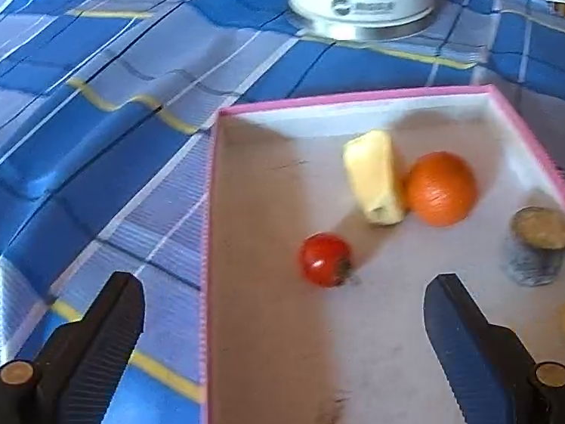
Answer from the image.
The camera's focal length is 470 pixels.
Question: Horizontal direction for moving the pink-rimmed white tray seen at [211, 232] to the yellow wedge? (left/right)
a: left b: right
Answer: b

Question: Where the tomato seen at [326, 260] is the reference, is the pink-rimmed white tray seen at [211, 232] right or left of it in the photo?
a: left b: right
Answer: a

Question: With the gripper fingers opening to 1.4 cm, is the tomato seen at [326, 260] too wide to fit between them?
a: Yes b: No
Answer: a

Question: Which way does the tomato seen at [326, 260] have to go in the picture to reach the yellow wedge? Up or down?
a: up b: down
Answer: a

